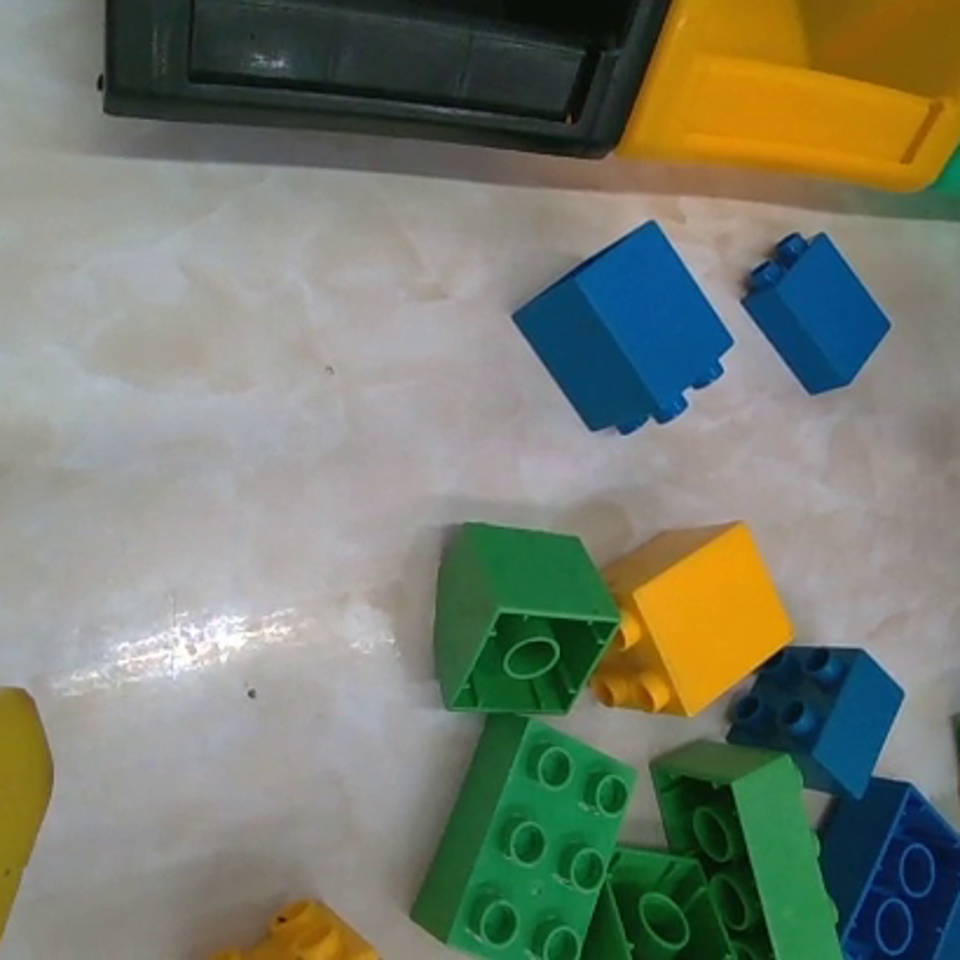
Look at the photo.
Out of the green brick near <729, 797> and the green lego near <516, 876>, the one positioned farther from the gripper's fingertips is the green brick.
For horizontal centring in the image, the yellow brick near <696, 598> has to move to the left.
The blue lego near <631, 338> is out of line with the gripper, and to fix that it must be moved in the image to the left.
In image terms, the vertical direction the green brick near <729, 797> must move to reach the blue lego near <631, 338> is up.
